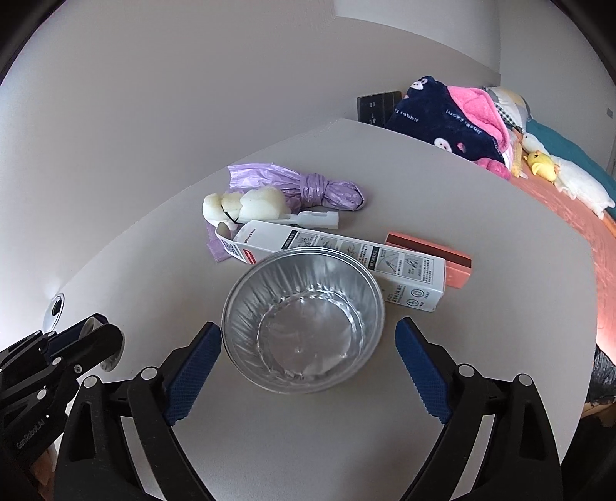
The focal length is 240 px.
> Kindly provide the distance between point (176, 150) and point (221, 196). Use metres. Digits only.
0.146
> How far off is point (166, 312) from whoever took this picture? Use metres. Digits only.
0.161
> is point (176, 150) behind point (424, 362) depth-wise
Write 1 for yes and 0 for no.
1
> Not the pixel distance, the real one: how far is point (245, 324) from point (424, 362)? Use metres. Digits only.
0.089
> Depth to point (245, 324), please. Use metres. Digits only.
0.120
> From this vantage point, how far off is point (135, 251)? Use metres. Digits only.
0.214
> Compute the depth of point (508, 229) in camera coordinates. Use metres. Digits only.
0.176
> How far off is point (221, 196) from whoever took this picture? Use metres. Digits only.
0.179
